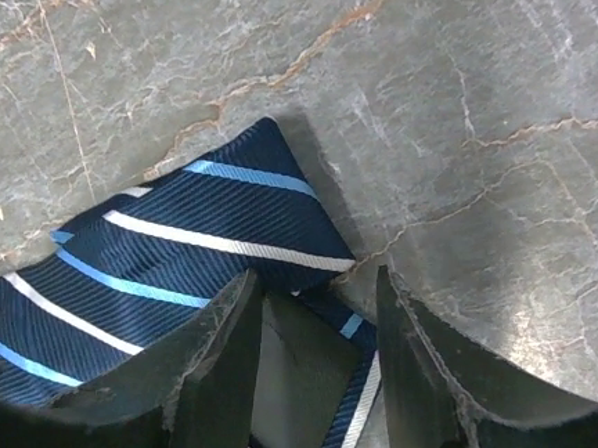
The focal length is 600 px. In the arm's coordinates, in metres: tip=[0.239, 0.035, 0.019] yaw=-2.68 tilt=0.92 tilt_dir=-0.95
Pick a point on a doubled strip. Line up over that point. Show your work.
Doubled strip: at (157, 230)
Going straight down, the gripper lands at: (320, 283)
Error right in the image ≈ -0.040 m
Error up in the image ≈ 0.013 m
Image right, in the arm's axes = (cos(yaw), sin(yaw)) = (cos(-2.68), sin(-2.68)) = (-0.895, -0.445)
Image up, in the arm's axes = (-sin(yaw), cos(yaw)) = (0.445, -0.895)
Move = error right × image right + error up × image up = -0.040 × (-0.895, -0.445) + 0.013 × (0.445, -0.895) = (0.042, 0.006) m
Target = tip + move = (0.239, 0.035) + (0.042, 0.006) = (0.281, 0.041) m
Distance to move = √(0.042² + 0.006²) = 0.042 m
Lined up to begin with (within 0.02 m)? 0.042 ≥ 0.02, so no
